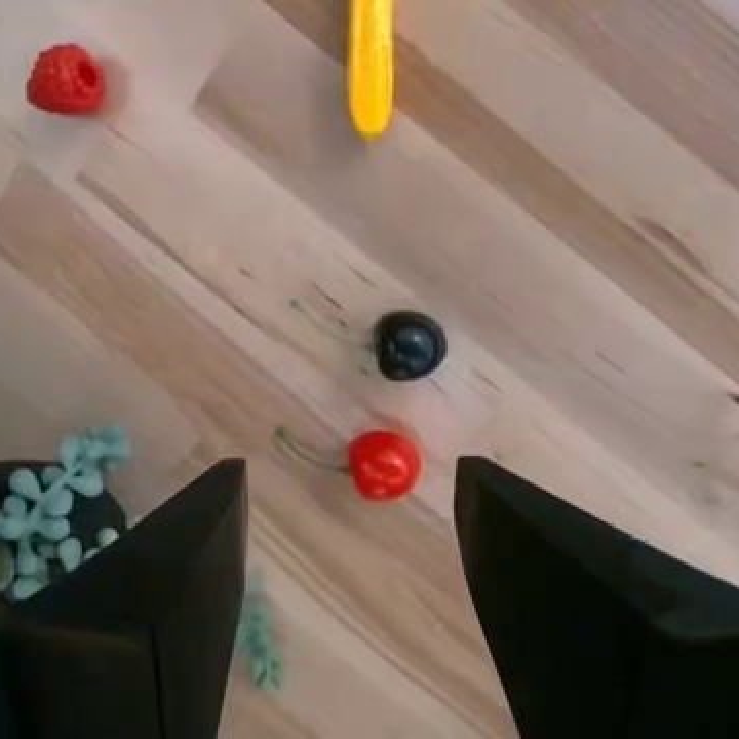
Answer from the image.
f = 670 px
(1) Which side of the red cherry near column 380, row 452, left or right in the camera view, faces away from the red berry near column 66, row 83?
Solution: Right.
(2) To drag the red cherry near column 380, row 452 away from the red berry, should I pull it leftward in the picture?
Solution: No.
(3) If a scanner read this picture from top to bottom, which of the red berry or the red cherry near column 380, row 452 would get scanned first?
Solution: The red berry.
